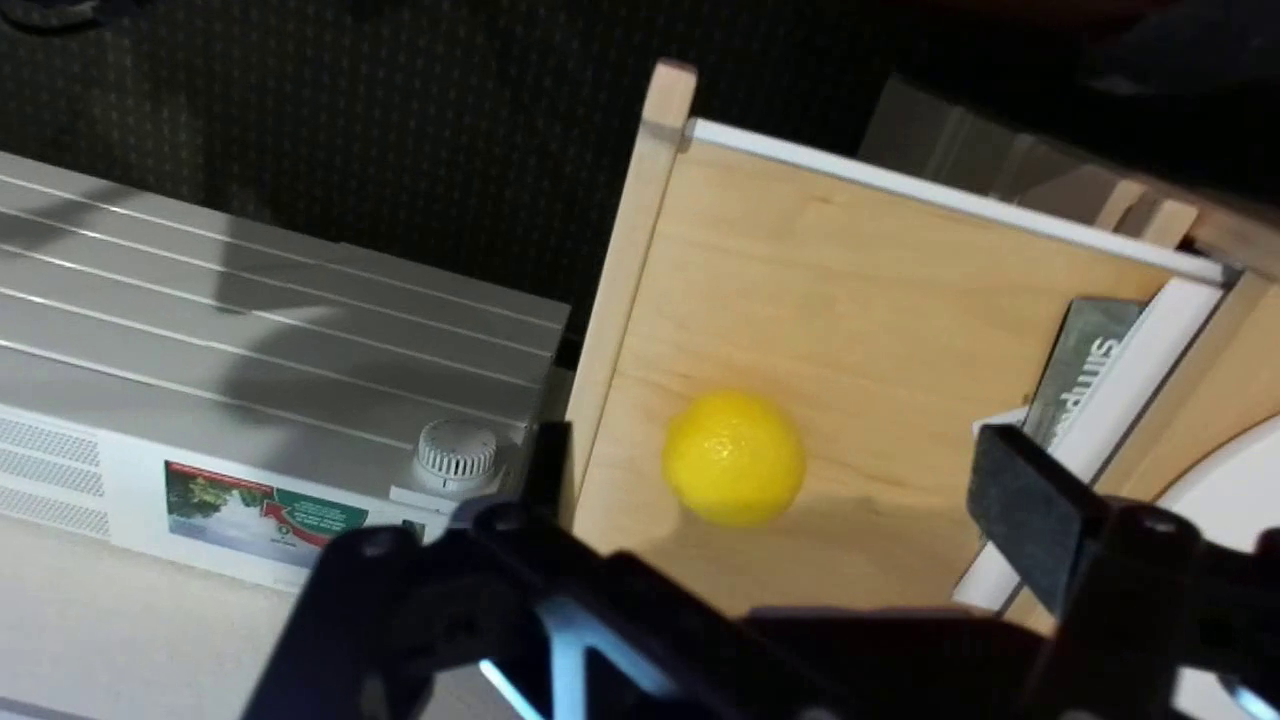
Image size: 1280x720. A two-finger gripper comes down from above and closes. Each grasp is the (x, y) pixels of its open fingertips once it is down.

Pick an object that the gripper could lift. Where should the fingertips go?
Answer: [[646, 453], [819, 443]]

